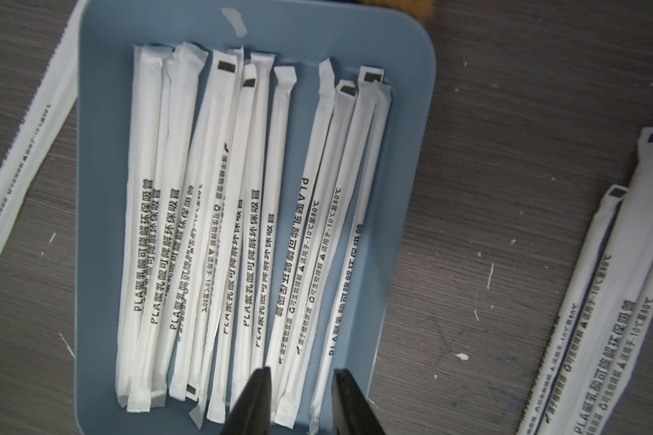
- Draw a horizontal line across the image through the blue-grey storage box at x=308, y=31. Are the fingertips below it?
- Yes.
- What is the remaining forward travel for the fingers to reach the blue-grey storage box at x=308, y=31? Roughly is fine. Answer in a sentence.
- The approach-axis offset between the TCP and the blue-grey storage box at x=308, y=31 is 0.10 m.
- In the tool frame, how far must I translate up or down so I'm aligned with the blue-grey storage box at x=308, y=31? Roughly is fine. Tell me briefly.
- Move 0.12 m up.
